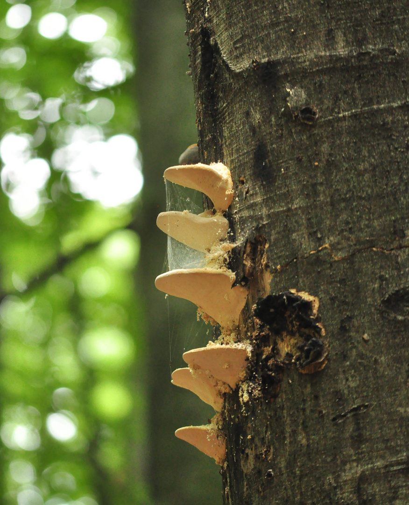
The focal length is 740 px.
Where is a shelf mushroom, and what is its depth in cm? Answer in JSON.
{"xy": [206, 291], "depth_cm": 54.9}
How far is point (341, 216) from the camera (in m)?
0.494
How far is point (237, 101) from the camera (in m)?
0.556
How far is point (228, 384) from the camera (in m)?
0.541
